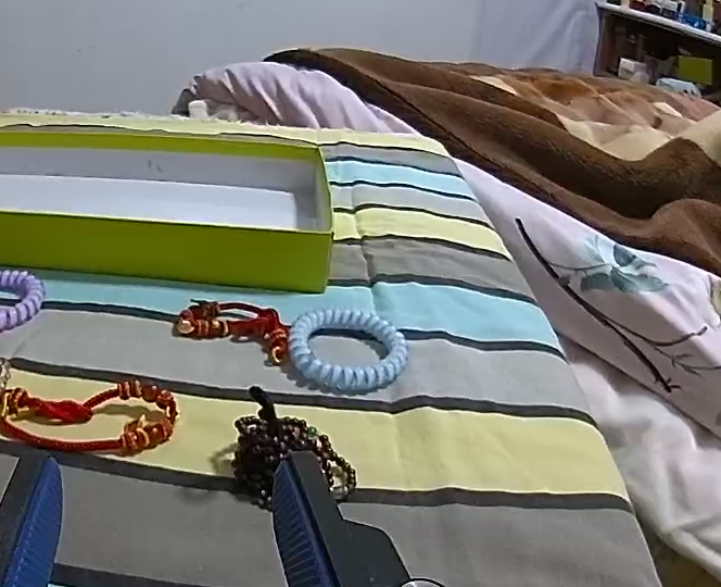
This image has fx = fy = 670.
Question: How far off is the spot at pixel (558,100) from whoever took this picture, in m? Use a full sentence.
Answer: The range from the camera to the spot at pixel (558,100) is 1.054 meters.

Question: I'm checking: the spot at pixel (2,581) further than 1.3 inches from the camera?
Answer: Yep

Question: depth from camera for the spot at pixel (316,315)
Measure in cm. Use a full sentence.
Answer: The distance between the lens and the spot at pixel (316,315) is 30.7 centimeters.

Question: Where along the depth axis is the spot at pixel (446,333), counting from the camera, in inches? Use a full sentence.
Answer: The spot at pixel (446,333) lies at roughly 12.9 inches from the camera.

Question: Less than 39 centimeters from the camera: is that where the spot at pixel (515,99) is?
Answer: Nope

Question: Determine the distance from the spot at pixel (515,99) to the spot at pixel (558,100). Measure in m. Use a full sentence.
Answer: The segment joining the spot at pixel (515,99) and the spot at pixel (558,100) has a length of 0.217 meters.

